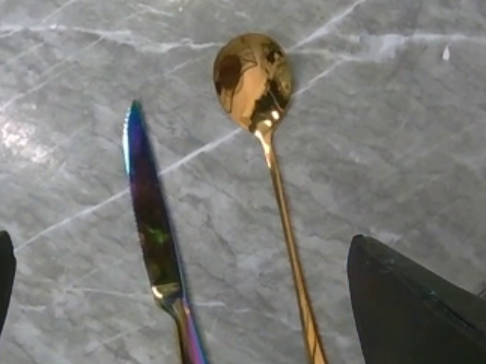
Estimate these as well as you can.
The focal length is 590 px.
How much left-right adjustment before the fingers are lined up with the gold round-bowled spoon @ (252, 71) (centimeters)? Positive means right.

3.1

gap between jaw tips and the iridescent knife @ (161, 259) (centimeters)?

19.1

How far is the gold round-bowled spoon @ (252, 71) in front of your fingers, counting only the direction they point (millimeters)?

148

